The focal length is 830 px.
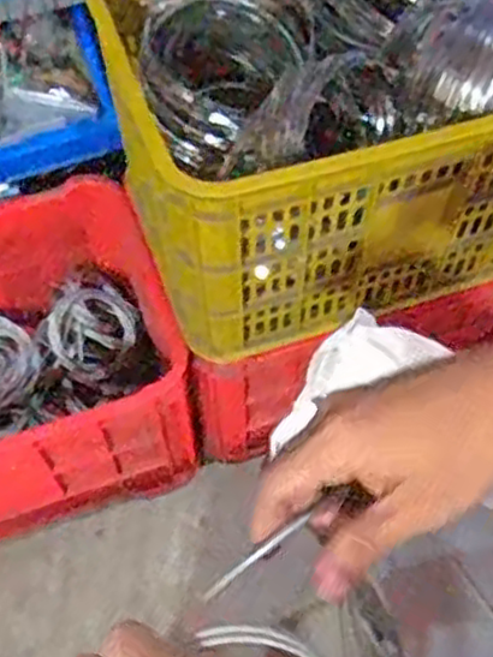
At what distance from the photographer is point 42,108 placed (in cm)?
112.5

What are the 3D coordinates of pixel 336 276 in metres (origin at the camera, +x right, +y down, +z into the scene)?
(0.105, -0.058, 0.968)

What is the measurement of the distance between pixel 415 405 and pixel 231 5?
69.5 centimetres

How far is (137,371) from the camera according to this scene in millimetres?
1286

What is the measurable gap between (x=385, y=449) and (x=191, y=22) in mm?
730

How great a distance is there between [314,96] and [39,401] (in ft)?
2.135

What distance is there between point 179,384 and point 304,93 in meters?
0.383

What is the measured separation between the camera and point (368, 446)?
0.360 m

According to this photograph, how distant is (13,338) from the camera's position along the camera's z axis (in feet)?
4.297

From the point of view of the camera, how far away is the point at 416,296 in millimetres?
1081

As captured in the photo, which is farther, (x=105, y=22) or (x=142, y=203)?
(x=142, y=203)

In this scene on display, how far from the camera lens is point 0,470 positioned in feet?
3.464

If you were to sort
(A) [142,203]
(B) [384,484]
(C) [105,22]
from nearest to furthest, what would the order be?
(B) [384,484] → (C) [105,22] → (A) [142,203]

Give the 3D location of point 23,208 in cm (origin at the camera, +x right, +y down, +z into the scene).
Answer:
(-32.4, -17.2, 124.0)

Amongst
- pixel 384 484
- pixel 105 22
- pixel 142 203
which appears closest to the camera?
pixel 384 484

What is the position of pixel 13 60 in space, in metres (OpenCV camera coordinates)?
(-0.308, -0.354, 1.147)

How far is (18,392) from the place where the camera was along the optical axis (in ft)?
4.238

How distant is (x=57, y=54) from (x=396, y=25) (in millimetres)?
480

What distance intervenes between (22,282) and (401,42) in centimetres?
70.7

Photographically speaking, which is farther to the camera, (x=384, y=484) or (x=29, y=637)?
(x=29, y=637)

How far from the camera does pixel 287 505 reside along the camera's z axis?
1.205 feet

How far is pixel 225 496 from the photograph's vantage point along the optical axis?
1.266 meters
